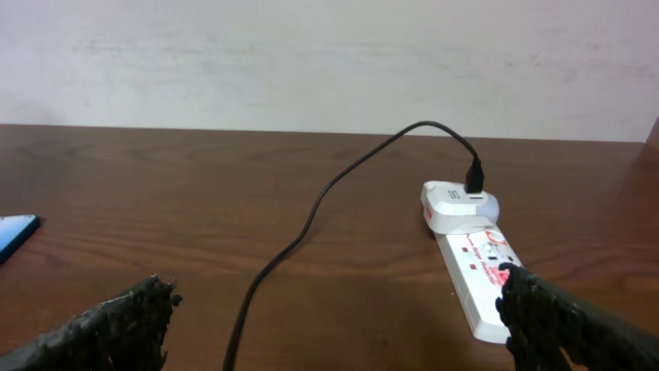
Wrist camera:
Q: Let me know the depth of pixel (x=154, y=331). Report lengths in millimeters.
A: 88 millimeters
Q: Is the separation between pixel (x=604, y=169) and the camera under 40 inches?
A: Yes
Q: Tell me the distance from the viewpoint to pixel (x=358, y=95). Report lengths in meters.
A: 0.590 meters
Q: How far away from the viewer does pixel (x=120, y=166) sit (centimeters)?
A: 50.8 centimeters
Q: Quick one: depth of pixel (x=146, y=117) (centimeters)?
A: 62.2 centimeters
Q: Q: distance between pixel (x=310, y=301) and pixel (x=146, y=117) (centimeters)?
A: 51.1 centimeters
